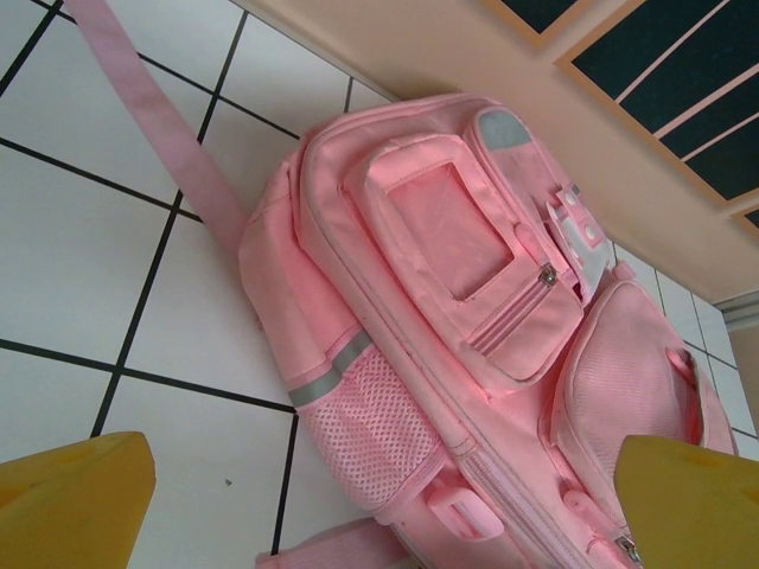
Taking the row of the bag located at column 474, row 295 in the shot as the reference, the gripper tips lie below it.
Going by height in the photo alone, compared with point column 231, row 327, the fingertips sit lower.
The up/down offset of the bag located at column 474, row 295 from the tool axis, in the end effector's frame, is 0.051 m down.
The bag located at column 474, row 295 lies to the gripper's right.
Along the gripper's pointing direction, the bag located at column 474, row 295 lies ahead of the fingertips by 0.168 m.
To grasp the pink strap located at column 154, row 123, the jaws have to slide left.
